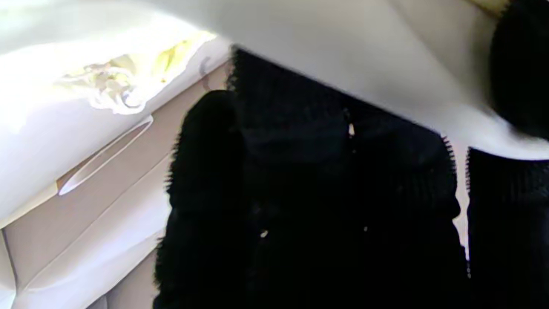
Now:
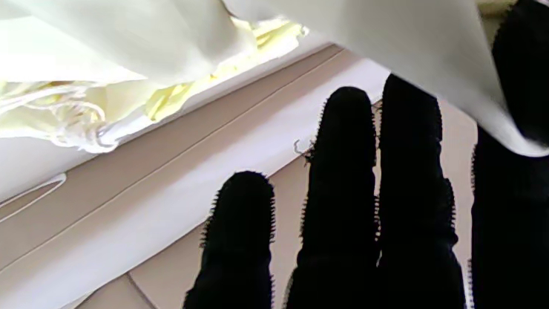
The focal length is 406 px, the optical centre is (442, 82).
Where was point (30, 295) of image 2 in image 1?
[144, 216]
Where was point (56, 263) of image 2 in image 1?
[158, 190]
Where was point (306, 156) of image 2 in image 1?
hidden
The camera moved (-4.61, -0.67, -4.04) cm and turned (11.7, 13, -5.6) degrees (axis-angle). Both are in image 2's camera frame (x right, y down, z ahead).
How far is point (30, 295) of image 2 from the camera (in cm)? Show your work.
Match in image 1: (144, 216)
Lens distortion: too large to triangulate
Estimated depth ~ 33.1 cm
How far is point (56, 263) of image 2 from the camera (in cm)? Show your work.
Match in image 1: (158, 190)
Lens distortion: too large to triangulate
Estimated depth ~ 34.3 cm
